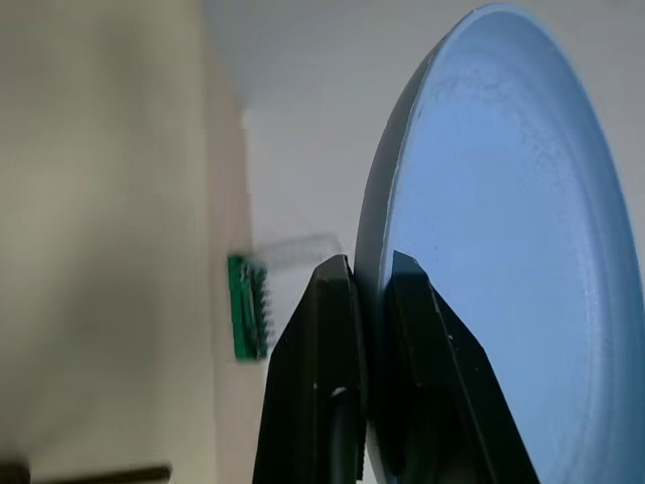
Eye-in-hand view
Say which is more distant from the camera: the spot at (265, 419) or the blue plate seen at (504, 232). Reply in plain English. Farther: the blue plate seen at (504, 232)
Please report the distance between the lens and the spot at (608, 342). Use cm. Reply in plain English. It's roughly 19.5 cm from the lens.
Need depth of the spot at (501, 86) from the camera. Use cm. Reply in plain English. The spot at (501, 86) sits about 15.0 cm away.
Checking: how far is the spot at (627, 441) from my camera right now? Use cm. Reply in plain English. Depth: 17.5 cm.
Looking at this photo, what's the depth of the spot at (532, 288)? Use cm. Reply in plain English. 17.1 cm from the camera.
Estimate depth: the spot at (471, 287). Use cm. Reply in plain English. The depth is 14.1 cm.
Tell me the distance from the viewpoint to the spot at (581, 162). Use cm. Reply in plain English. 19.3 cm, roughly.
